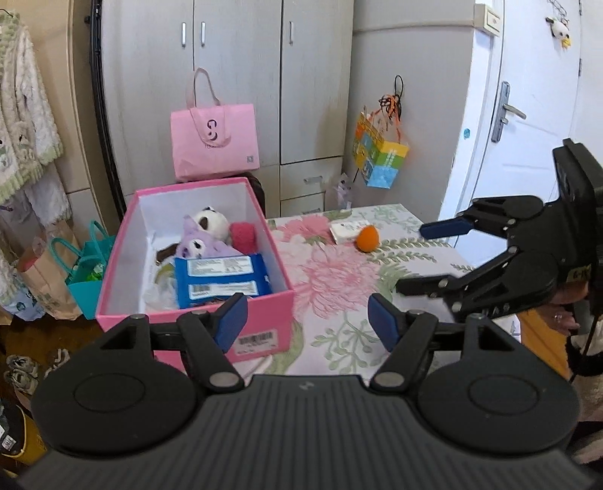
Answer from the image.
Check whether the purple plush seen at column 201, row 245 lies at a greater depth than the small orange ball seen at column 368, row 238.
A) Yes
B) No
B) No
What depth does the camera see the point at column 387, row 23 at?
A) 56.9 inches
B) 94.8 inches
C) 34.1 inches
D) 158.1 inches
C) 34.1 inches
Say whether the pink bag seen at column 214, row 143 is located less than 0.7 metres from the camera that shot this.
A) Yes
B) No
B) No
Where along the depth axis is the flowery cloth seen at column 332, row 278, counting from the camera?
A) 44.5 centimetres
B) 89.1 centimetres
A) 44.5 centimetres
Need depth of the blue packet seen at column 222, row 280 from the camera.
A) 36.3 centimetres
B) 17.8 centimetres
A) 36.3 centimetres
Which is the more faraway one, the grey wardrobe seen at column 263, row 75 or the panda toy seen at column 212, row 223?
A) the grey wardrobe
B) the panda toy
A) the grey wardrobe
